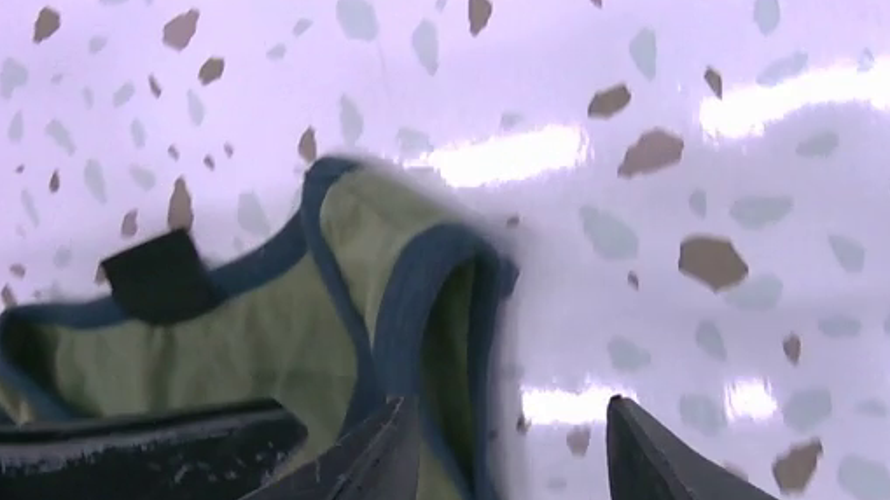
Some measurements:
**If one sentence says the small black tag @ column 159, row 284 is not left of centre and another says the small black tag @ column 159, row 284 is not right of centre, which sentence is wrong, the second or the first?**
the first

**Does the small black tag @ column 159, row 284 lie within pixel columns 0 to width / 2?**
yes

